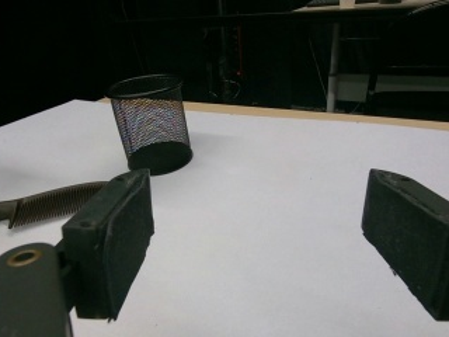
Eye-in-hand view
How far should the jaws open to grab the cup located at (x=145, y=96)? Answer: 7.3 cm.
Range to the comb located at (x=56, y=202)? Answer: 31.7 cm.
